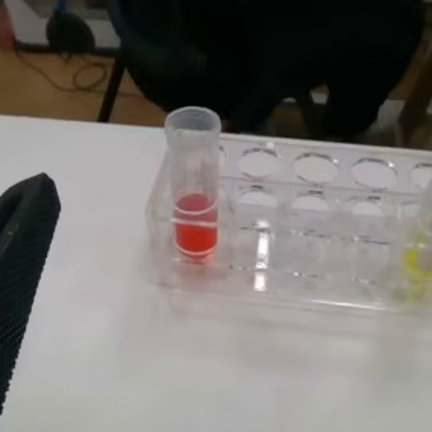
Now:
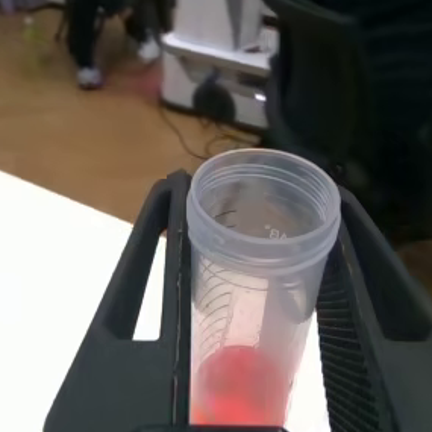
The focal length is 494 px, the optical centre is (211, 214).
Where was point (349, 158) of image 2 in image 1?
[188, 41]
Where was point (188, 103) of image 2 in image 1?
[44, 41]
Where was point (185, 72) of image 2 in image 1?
[31, 8]
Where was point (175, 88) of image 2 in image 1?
[25, 28]
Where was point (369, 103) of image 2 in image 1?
out of view
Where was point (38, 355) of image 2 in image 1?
out of view
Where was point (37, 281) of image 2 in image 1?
out of view
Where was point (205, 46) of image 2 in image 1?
out of view
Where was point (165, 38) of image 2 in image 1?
out of view
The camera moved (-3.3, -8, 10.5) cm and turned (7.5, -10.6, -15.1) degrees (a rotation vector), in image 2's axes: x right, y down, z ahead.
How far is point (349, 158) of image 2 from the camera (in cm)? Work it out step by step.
In image 1: (188, 41)
Lens distortion: small
With the camera's turn undone = (188, 41) rotated by (-7.5, 10.6, 15.1) degrees = (315, 120)
Parallax in y = 120 − 158 = -38 px
Pixels from centre = 120 − 214 = -94 px
Depth = (focal length × move down − pixels from centre × move ahead) ÷ parallax = (494 × (-8) − (-94) × 10.5) ÷ (-38) = (-3952 − (-987)) ÷ (-38) = -2965 ÷ (-38) = 78.0 cm
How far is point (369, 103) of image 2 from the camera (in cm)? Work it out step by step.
In image 1: out of view, so can't triangulate
Depth by eye ≈ 71.2 cm
